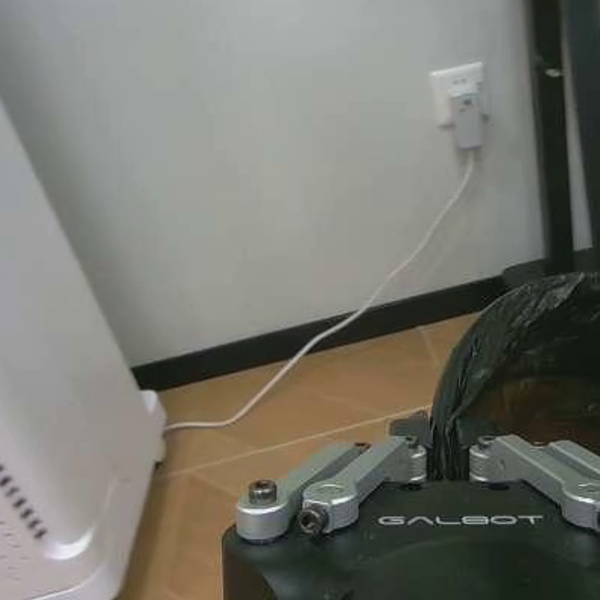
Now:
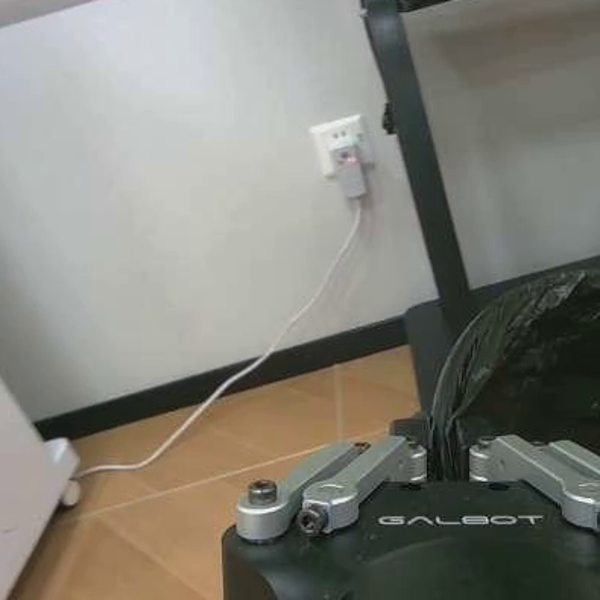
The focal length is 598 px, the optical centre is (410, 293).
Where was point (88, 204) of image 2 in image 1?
[188, 138]
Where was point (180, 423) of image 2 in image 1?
[267, 379]
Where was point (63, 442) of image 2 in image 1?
[152, 395]
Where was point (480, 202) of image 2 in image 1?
hidden
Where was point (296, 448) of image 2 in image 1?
[405, 406]
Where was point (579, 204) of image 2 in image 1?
out of view
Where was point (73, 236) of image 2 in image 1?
[167, 172]
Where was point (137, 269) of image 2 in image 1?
[230, 213]
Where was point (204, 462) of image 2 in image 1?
[301, 419]
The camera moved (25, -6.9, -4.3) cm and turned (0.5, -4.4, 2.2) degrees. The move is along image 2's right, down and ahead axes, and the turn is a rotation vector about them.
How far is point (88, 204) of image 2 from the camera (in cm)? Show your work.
Match in image 1: (188, 138)
Lens distortion: small
Without the rotation = (188, 138) rotated by (-0.5, 4.4, -2.2) degrees = (234, 155)
Parallax in x = 234 − 88 = 146 px
Pixels from centre = 234 − 410 = -176 px
Depth = (focal length × move right − pixels from centre × move ahead) ÷ parallax = (598 × 25 − (-176) × (-4.3)) ÷ 146 = (14950 − 756.8) ÷ 146 = 14193.2 ÷ 146 = 97.2 cm
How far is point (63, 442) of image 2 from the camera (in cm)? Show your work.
Match in image 1: (152, 395)
Lens distortion: small
Without the rotation = (152, 395) rotated by (-0.5, 4.4, -2.2) degrees = (208, 406)
Parallax in x = 208 − 63 = 145 px
Pixels from centre = 208 − 410 = -202 px
Depth = (focal length × move right − pixels from centre × move ahead) ÷ parallax = (598 × 25 − (-202) × (-4.3)) ÷ 145 = (14950 − 868.6) ÷ 145 = 14081.4 ÷ 145 = 97.1 cm
